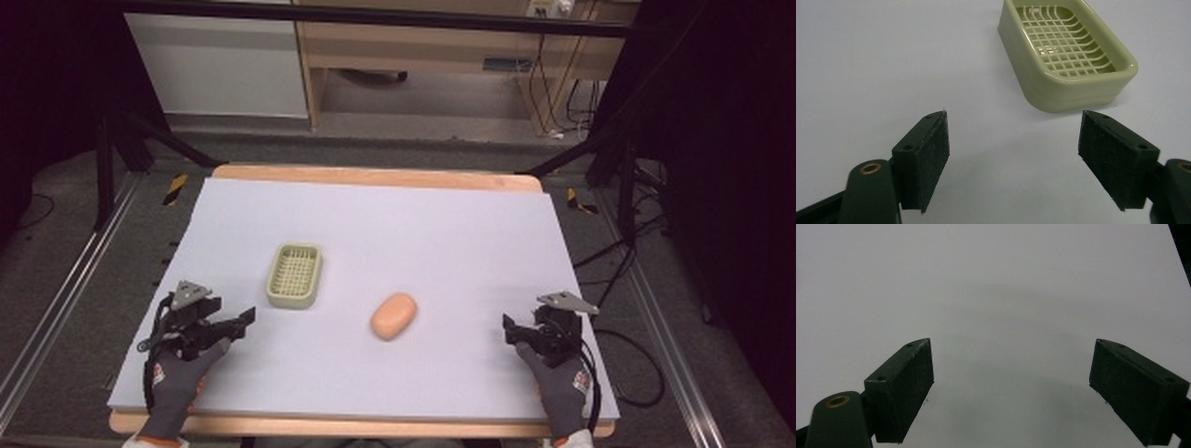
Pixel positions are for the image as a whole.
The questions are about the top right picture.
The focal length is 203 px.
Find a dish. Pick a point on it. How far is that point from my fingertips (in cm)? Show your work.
Where the fingertips would meet: at (1010, 125), depth ≈ 11.4 cm
Dish: at (1066, 51), depth ≈ 18.2 cm
Forward = object depth − fingertip depth = 18.2 − 11.4 = 6.8 cm
Right of the fingertips ≈ 5.6 cm
Down from the fingertips ≈ -6.2 cm
Straight-line distance = √(forward² + right² + down²) = √(6.8² + 5.6² + (-6.2)²) = 10.8 cm
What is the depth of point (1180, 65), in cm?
21.2
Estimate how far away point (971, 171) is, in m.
0.130
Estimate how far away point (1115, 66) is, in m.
0.167
